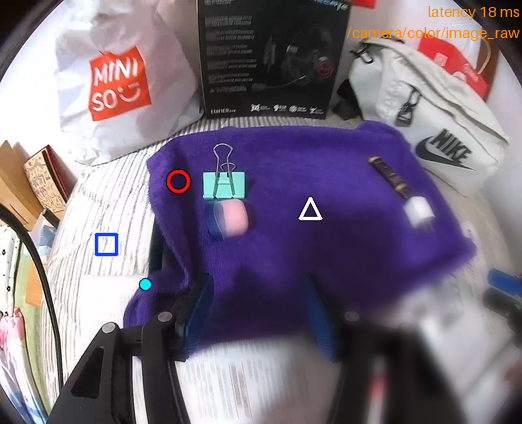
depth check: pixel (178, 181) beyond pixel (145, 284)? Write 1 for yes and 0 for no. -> 1
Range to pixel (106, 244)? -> 17.3 cm
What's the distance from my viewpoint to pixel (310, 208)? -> 19.6 cm
